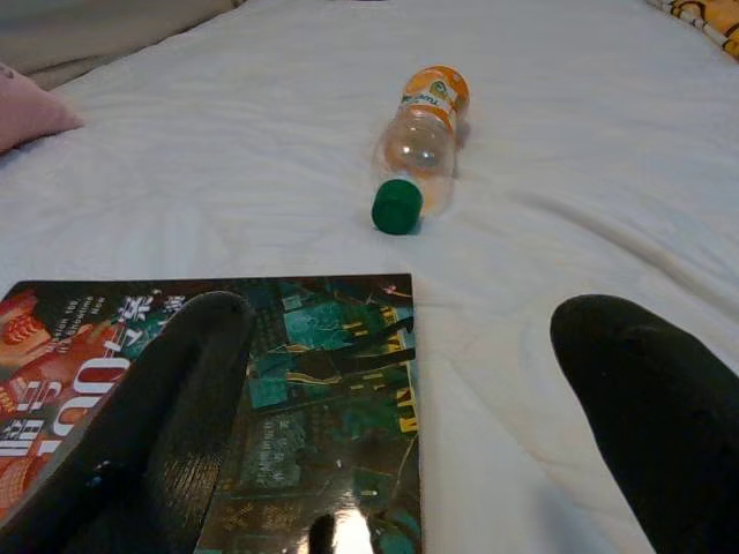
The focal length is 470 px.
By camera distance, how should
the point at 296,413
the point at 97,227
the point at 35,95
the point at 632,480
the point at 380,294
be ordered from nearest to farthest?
1. the point at 632,480
2. the point at 296,413
3. the point at 380,294
4. the point at 97,227
5. the point at 35,95

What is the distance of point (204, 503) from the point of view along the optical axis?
0.251 ft

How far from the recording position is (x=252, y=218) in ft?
1.014

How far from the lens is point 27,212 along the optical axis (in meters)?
0.351

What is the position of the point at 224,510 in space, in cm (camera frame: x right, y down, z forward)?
(-4.9, 8.0, 16.1)

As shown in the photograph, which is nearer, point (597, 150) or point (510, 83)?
point (597, 150)

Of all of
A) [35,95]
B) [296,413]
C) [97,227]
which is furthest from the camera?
[35,95]

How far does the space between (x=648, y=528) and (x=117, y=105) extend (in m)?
0.615

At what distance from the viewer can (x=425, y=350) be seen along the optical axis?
211mm

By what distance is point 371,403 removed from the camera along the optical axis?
0.610 ft

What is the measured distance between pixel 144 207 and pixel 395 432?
260 mm

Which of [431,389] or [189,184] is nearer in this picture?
[431,389]

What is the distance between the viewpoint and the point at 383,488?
161 mm

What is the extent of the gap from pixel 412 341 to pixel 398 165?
16.8 centimetres

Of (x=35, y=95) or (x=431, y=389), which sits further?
(x=35, y=95)

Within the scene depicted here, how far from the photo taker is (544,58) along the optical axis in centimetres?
52.3

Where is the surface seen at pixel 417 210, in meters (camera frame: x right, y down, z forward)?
(0.029, -0.038, 0.278)

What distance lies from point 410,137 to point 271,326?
190 millimetres

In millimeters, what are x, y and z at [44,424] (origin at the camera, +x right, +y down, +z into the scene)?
(-132, 61, 192)

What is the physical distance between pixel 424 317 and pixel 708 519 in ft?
0.537

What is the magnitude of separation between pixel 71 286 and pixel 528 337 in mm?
235

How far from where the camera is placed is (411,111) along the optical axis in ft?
1.139

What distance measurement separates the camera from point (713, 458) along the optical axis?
0.200 feet
